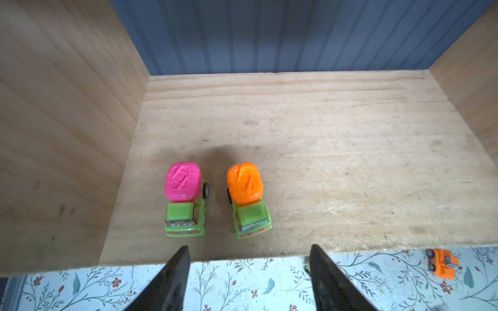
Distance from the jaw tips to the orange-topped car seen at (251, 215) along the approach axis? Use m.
0.034

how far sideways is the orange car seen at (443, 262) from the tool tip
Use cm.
34.5 to the right

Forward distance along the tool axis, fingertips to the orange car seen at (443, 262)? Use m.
0.130

